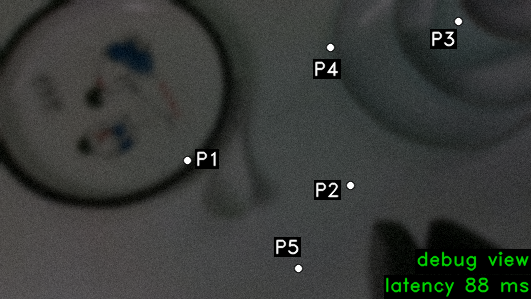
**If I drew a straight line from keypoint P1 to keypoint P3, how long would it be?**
About 215 mm.

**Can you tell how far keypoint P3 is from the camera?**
About 258 mm.

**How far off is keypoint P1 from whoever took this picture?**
About 291 mm.

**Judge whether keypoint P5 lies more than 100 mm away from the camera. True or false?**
True.

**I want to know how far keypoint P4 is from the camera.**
About 336 mm.

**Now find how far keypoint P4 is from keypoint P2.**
About 125 mm.

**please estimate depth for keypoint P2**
About 302 mm.

